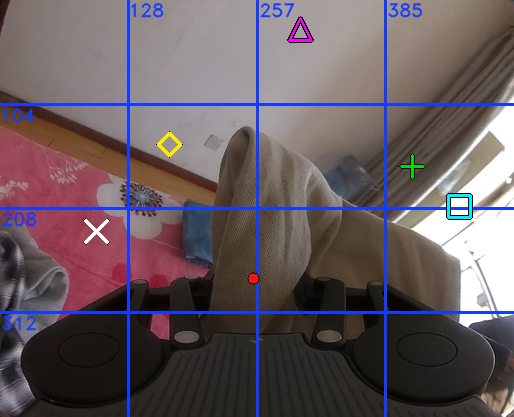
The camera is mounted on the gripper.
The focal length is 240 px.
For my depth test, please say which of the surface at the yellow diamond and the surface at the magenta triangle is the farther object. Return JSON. {"answer": "surface at the yellow diamond"}
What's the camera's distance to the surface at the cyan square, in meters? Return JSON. {"answer_m": 1.376}
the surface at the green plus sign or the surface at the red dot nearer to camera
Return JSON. {"answer": "surface at the red dot"}
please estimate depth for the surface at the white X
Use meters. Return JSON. {"answer_m": 0.433}
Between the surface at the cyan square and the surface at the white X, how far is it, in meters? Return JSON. {"answer_m": 2.111}
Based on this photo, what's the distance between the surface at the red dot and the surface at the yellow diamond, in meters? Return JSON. {"answer_m": 1.352}
